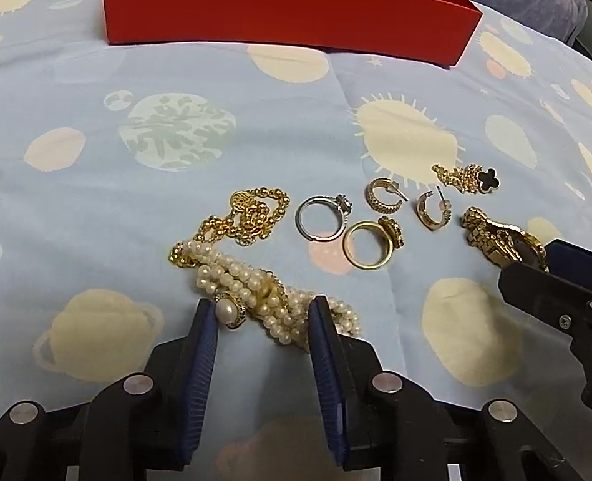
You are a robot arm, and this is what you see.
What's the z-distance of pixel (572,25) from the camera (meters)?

It's about 0.802m away.

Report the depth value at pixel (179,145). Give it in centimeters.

About 15.8cm from the camera.

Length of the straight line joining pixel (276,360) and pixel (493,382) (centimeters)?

I'd say 9.2cm.

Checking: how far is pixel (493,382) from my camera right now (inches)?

Close to 5.5in.

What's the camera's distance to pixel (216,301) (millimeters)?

Pixel (216,301) sits about 127mm away.

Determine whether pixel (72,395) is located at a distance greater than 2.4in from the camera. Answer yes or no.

Yes

